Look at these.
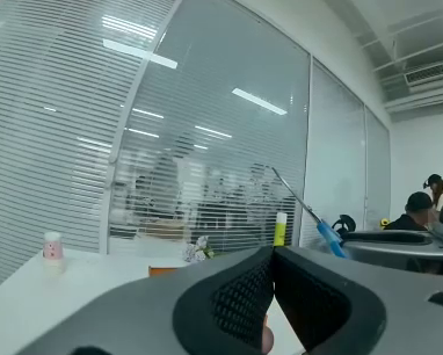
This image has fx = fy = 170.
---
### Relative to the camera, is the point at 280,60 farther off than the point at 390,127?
No.

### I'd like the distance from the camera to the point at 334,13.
4.7 feet.

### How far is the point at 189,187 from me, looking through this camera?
2.6 feet.

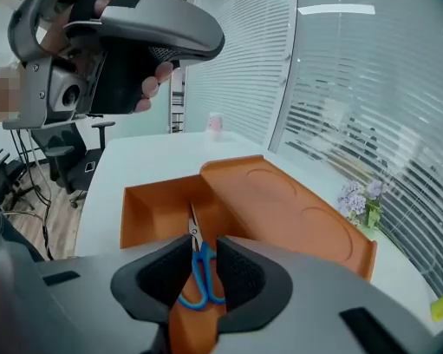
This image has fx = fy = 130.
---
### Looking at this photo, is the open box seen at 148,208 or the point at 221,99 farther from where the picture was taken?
The point at 221,99.

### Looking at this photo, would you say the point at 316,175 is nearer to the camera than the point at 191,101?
Yes.

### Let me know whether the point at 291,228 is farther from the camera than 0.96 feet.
No.

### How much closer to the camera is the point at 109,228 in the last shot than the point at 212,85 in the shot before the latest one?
2.3 feet.

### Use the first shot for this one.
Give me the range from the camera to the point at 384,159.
6.0 feet.

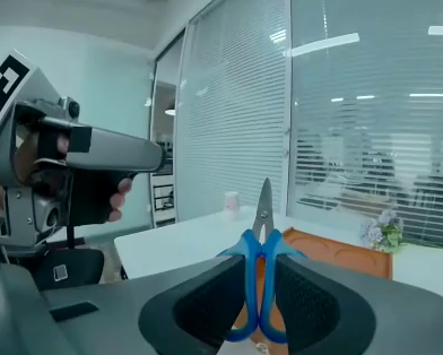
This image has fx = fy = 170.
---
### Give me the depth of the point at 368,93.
1.3 feet.

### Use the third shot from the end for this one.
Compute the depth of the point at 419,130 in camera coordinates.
5.4 feet.

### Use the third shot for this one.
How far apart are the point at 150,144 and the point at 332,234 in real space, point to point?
1.9 feet.

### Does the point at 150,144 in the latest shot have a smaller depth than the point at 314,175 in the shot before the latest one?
Yes.

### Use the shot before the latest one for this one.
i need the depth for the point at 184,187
0.6 feet.

